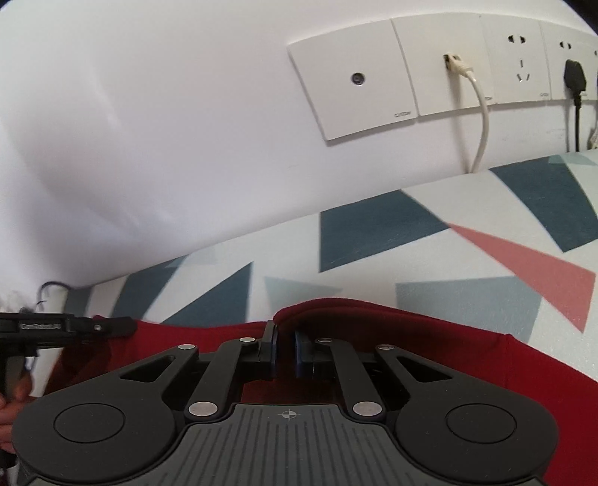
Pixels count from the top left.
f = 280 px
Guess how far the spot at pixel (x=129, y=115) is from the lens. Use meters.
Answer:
0.209
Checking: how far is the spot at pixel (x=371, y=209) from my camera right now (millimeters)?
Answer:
240
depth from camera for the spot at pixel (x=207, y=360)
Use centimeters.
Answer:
8.5
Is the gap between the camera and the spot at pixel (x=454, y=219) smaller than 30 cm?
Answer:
yes
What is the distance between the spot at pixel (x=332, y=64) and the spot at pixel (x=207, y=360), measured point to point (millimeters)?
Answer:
216
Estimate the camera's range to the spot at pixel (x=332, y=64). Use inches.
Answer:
7.0
